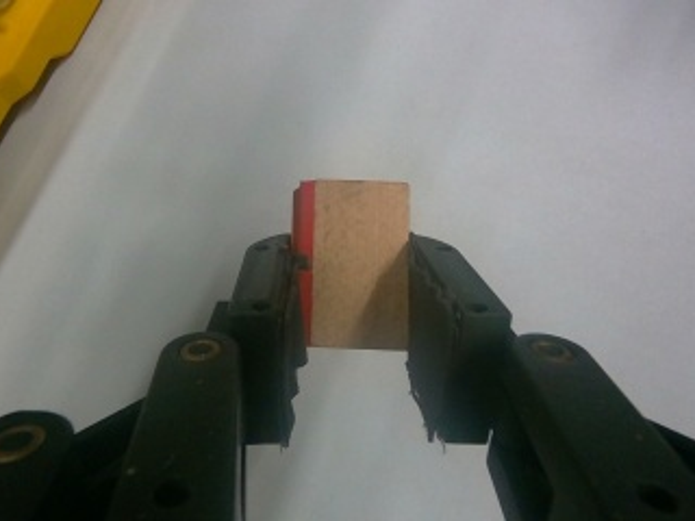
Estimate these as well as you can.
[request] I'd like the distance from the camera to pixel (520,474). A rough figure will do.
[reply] Approx. 6 centimetres.
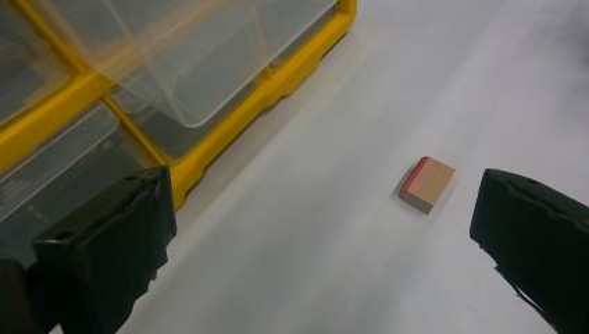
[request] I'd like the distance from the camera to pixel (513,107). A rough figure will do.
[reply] Approx. 26 centimetres.
